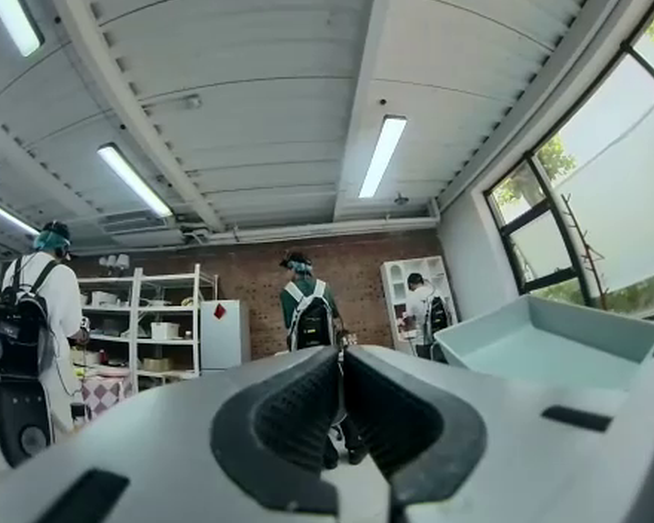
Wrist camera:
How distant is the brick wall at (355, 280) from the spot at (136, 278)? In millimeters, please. About 3421 millimeters.
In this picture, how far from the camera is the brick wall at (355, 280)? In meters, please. I'd say 3.709 meters.
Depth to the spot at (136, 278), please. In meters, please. Its depth is about 2.768 meters.
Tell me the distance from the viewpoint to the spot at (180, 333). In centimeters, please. Maybe 324.3 centimeters.
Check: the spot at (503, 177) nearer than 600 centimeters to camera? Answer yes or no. yes
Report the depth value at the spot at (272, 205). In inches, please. I'd say 134.7 inches.
